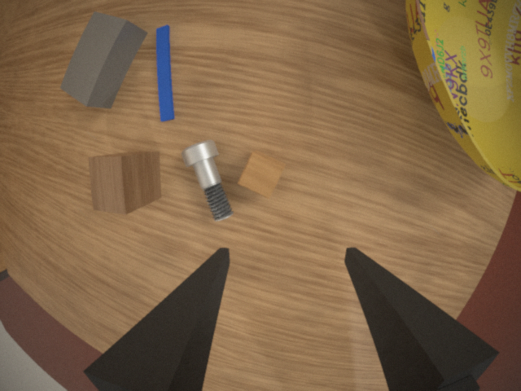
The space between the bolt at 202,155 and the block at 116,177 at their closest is 2.8 cm.
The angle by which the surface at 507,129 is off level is 29 deg.
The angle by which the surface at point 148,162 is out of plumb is 0 deg.
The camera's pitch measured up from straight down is 15 deg.
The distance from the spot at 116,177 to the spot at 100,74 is 8.8 cm.
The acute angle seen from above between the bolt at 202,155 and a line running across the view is 70 deg.
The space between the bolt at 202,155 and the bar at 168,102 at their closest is 2.9 cm.
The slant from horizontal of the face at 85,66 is 0 deg.
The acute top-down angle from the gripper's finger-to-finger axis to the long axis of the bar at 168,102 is 84 deg.
